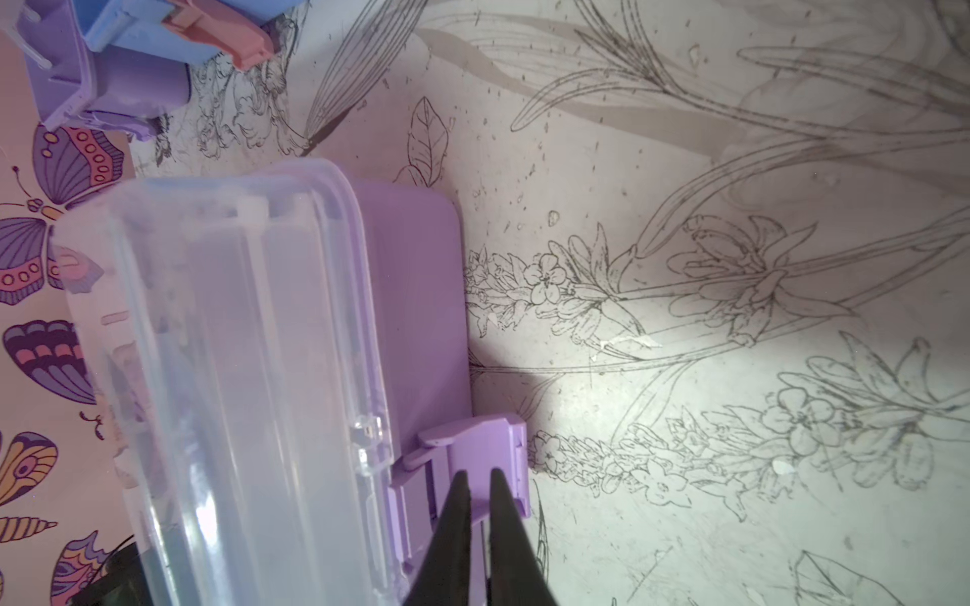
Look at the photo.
lateral correction for the lilac latch located at column 472, row 451	Left by 3 millimetres
the lilac latch located at column 472, row 451 forward separation from the fingertips along the approach axis	43 millimetres
